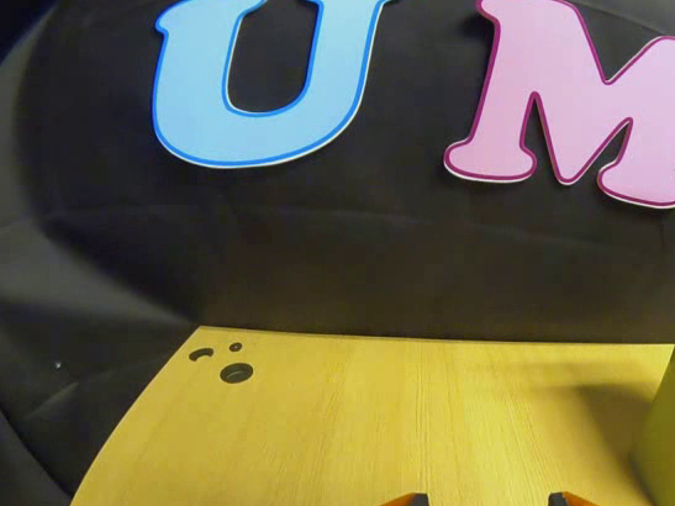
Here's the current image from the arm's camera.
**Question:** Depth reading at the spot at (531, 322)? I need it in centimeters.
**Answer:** 55.6 cm.

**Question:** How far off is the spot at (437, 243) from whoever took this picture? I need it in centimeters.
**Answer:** 52.5 cm.

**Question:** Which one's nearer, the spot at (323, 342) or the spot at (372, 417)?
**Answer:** The spot at (372, 417).

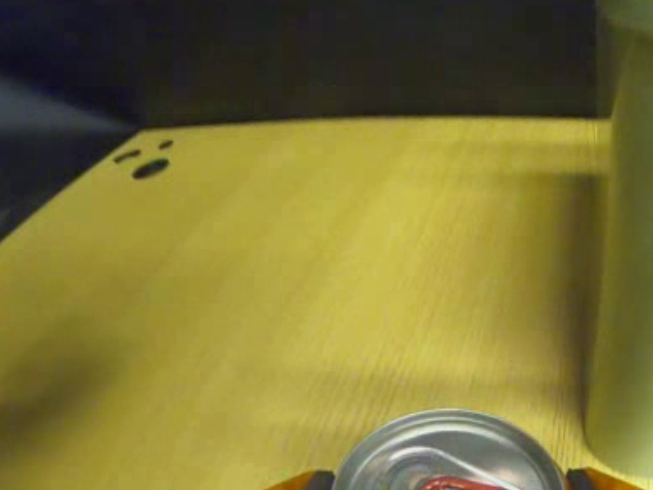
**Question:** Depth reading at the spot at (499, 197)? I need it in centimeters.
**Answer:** 46.5 cm.

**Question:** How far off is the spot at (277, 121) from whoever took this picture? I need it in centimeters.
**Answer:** 73.8 cm.

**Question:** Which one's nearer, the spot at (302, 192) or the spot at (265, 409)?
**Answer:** The spot at (265, 409).

